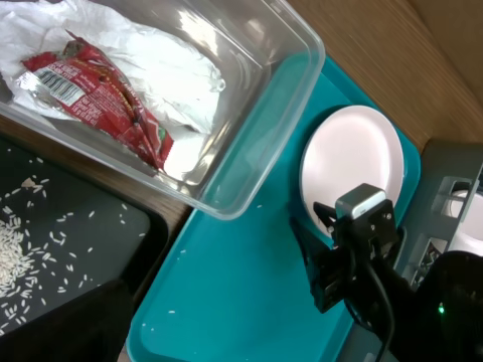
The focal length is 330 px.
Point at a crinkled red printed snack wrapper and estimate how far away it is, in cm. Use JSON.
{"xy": [73, 75], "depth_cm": 24.0}
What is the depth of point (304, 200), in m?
0.407
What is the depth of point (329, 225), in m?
0.383
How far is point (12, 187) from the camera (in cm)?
27.2
